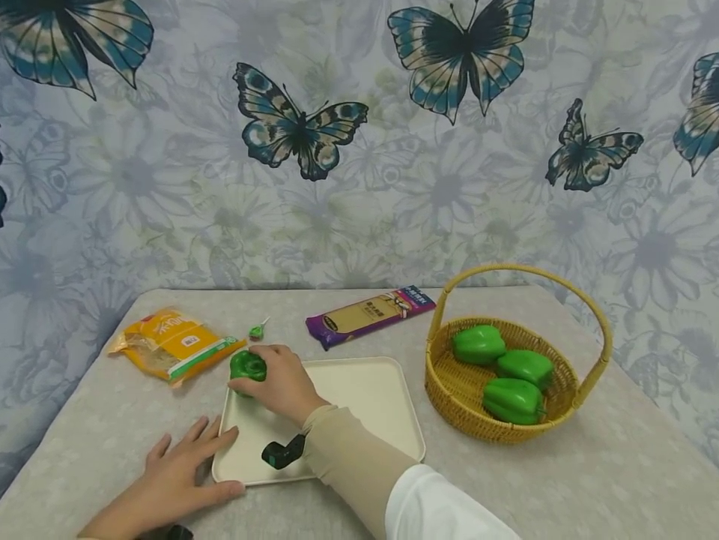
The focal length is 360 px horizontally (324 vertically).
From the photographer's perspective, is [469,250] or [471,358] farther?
[469,250]

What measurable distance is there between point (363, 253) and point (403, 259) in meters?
0.100

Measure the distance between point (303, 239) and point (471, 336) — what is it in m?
0.417

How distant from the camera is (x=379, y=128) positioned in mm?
670

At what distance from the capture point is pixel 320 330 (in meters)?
0.720

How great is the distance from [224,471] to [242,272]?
46.1 centimetres

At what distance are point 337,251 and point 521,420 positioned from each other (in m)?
0.506

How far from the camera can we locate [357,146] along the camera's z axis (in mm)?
684

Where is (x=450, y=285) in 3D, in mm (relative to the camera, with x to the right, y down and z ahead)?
(146, 26, 568)

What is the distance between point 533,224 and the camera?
2.745 feet

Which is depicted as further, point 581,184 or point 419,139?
point 581,184

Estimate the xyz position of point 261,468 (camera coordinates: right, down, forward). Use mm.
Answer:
(-132, 301, 494)

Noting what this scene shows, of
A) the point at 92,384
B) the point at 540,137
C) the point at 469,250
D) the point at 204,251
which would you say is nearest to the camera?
the point at 92,384

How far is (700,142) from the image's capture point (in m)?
0.540

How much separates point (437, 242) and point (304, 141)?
0.387m

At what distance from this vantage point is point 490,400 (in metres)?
0.583

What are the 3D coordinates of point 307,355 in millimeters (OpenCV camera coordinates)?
(-99, 181, 689)

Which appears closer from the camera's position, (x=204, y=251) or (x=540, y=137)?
(x=540, y=137)

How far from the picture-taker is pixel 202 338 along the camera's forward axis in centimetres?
66.1

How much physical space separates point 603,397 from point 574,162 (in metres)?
0.534

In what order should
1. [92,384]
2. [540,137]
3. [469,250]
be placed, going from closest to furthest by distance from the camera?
[92,384] → [540,137] → [469,250]

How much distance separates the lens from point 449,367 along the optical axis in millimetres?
676

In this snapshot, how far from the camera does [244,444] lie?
1.731 ft
